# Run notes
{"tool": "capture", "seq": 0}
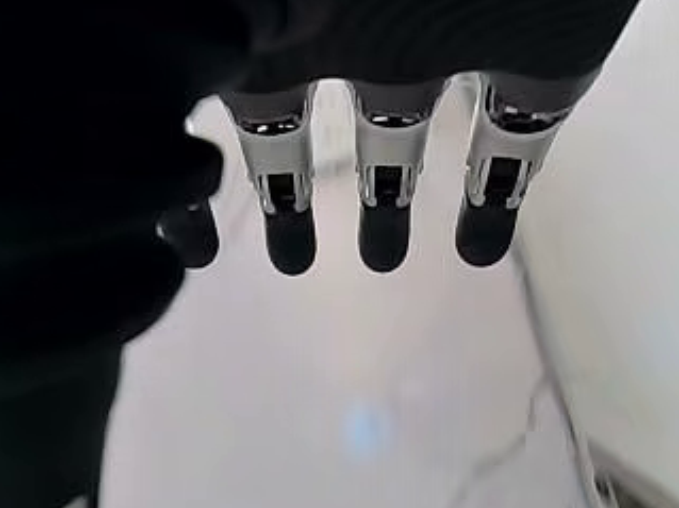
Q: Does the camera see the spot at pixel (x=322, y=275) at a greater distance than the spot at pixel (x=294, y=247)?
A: Yes.
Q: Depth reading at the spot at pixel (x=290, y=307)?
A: About 30.4 inches.
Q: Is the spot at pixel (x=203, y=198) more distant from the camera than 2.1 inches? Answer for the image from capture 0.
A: Yes.
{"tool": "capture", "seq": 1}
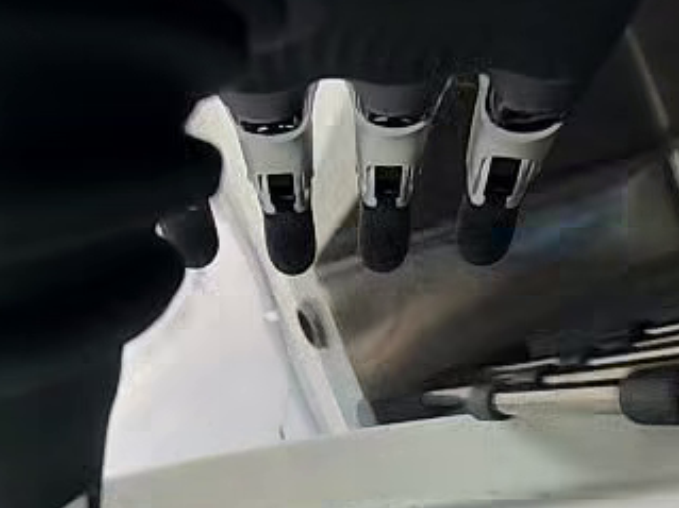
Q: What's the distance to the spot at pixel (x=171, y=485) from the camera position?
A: About 6.9 inches.
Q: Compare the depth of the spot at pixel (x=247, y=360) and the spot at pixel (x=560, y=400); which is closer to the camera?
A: The spot at pixel (x=560, y=400).
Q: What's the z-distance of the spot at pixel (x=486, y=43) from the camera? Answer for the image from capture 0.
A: About 3.4 inches.
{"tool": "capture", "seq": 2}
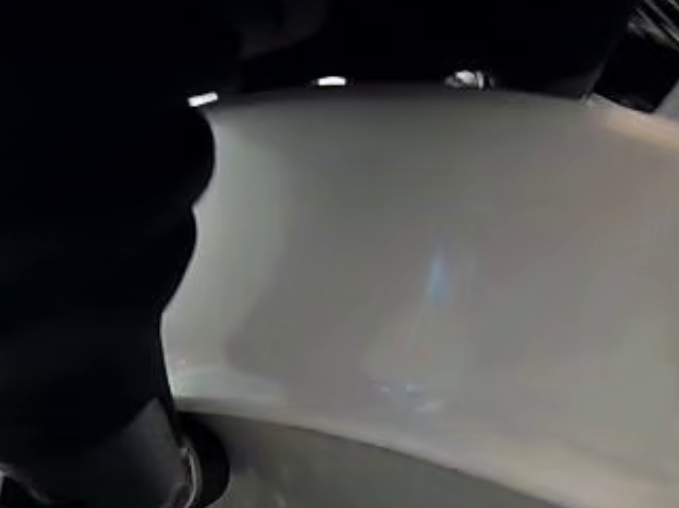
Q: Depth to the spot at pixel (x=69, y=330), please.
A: About 2.4 inches.
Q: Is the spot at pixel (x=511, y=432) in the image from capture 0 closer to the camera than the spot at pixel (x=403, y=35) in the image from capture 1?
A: No.
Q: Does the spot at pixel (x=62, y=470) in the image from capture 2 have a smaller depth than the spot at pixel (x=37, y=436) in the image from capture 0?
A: No.
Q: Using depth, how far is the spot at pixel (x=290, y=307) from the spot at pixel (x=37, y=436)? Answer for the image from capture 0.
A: About 28.1 inches.
